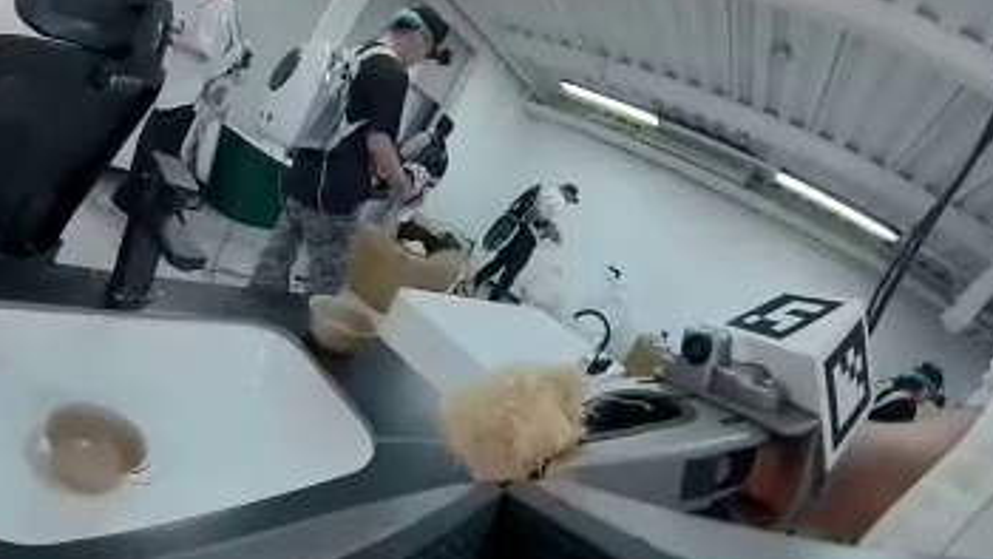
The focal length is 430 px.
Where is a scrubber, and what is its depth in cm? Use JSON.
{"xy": [520, 418], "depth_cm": 14.2}
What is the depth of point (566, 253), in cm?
488.5
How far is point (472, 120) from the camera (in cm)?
464.8
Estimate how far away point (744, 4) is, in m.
2.107
